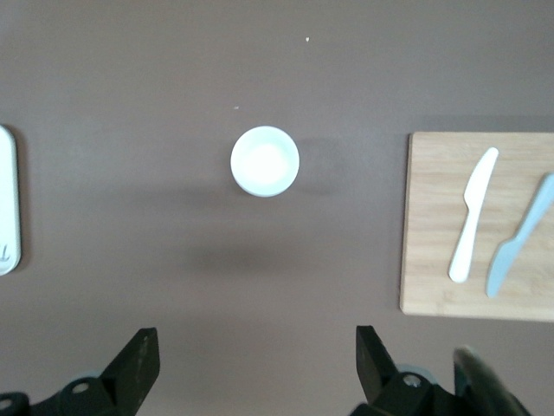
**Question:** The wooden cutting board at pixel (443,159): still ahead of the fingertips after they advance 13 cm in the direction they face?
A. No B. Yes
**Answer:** B.

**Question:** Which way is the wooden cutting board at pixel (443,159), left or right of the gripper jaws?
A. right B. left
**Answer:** A.

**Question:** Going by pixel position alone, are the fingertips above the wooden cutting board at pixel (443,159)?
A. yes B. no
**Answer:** B.

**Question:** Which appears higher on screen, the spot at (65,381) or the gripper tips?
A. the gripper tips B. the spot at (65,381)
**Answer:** A.

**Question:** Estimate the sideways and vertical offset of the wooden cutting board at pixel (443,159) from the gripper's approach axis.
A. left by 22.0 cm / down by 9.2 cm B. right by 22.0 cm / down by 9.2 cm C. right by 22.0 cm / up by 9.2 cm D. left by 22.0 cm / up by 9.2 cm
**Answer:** C.

